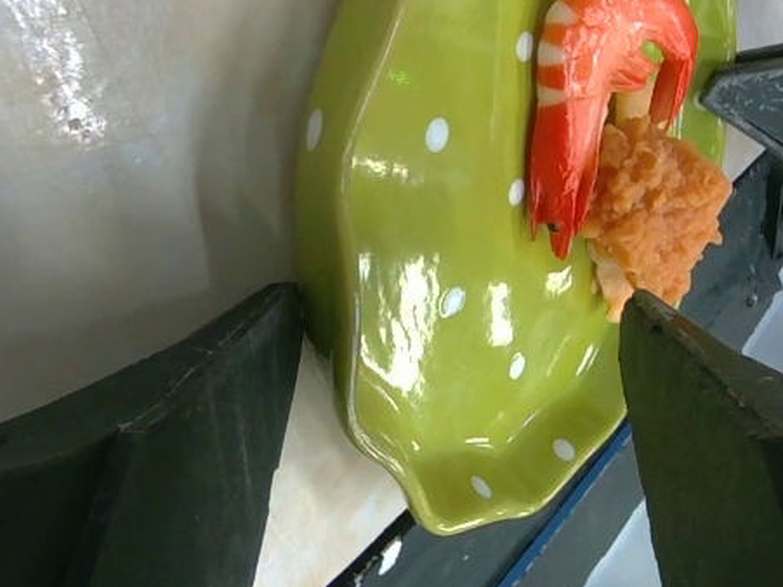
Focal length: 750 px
Where should a text box go to avoid covering the shrimp, right or left? Left.
Would a rule saying the gripper must be to the right of the shrimp, in the camera's view, be satisfied? No.
